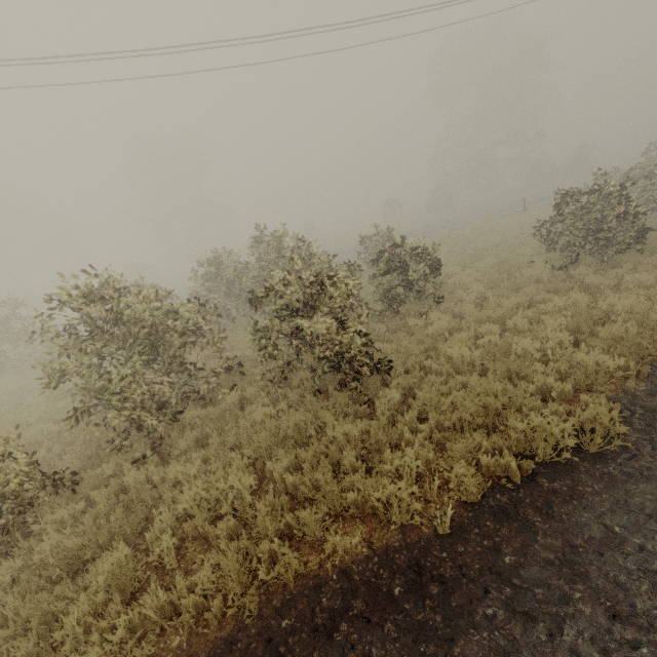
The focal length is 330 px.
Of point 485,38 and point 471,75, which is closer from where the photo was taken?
point 485,38

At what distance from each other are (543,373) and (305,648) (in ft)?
18.5

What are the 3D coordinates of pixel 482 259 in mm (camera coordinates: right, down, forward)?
(6393, -2867, 13594)

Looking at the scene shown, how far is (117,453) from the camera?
6180mm

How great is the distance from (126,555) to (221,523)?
4.92 feet

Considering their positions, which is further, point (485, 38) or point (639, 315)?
point (485, 38)

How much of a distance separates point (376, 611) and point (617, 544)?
8.68ft

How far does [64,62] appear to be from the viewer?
12.7m

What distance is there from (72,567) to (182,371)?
378 centimetres

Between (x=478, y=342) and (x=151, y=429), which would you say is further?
(x=478, y=342)

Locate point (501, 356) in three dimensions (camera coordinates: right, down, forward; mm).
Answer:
(3536, 577, 6715)

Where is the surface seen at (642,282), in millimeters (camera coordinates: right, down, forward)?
(7831, -1141, 8203)

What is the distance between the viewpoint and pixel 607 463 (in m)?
4.35

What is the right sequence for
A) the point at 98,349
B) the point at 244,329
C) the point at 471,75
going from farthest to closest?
the point at 471,75 > the point at 244,329 > the point at 98,349

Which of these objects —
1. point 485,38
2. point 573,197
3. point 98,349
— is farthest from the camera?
point 485,38

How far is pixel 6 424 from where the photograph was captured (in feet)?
29.4

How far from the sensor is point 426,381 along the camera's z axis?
672cm

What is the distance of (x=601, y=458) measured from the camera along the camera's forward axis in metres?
4.43

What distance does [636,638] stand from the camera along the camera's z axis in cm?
282

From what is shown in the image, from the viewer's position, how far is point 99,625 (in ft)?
11.7
